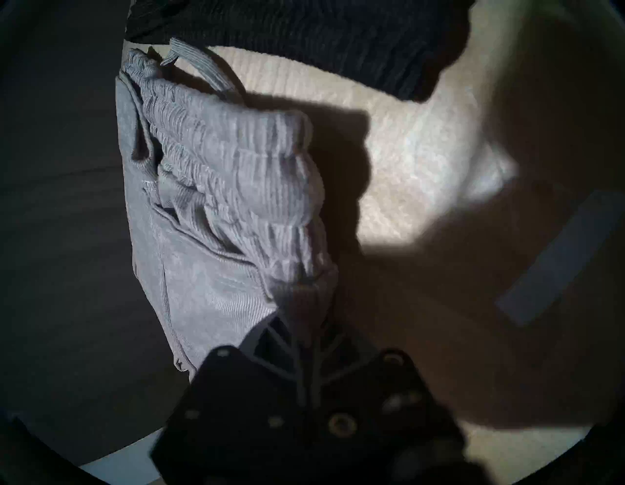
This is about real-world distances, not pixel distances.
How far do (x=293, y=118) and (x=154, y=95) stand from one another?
0.377 ft

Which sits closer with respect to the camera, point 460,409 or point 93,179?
point 460,409

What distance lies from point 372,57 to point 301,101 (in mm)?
43

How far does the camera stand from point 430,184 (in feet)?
0.210

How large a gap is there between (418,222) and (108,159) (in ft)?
3.422

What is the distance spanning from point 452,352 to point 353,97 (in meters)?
0.089

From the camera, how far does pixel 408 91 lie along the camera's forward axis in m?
0.050

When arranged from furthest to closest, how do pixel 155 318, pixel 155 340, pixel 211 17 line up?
pixel 155 340 > pixel 155 318 > pixel 211 17

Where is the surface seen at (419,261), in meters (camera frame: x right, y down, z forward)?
(0.035, 0.006, 0.072)

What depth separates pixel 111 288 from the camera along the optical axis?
1.031m

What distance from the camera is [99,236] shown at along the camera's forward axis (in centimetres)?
86.1

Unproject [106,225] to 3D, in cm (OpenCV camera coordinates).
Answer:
(-82.3, -6.5, 86.2)

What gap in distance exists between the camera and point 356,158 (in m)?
0.077

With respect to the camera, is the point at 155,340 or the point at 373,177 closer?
the point at 373,177

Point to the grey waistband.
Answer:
(237, 190)

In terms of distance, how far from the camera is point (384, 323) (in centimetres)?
8.8

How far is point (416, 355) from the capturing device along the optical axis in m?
0.082

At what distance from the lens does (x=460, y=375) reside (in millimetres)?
72
